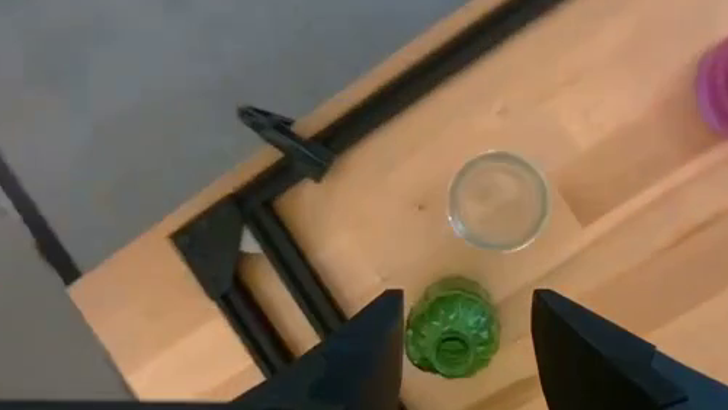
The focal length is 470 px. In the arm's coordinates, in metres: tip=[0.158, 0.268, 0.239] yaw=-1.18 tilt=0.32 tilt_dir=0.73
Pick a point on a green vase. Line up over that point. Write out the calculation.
Green vase: at (452, 327)
Where the gripper would land: (473, 236)
Error right in the image ≈ -0.013 m
Error up in the image ≈ -0.054 m
Image right, in the arm's axes = (cos(yaw), sin(yaw)) = (cos(-1.18), sin(-1.18)) = (0.381, -0.925)
Image up, in the arm's axes = (-sin(yaw), cos(yaw)) = (0.925, 0.381)
Move = error right · image right + error up · image up = -0.013 · (0.381, -0.925) + (-0.054) · (0.925, 0.381) = (-0.055, -0.009) m
Target = tip + move = (0.158, 0.268) + (-0.055, -0.009) = (0.103, 0.259) m
Length of the move = √((-0.055)² + (-0.009)²) = 0.056 m
Already lined up (within 0.02 m)? 0.056 ≥ 0.02, so no
